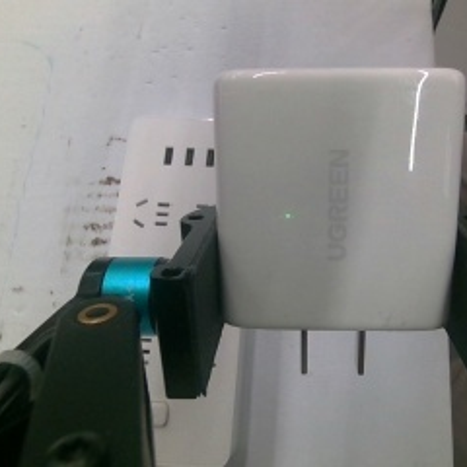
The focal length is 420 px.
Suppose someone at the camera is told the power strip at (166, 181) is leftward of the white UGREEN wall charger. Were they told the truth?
Yes.
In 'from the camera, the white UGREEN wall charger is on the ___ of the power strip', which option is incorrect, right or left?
Left.
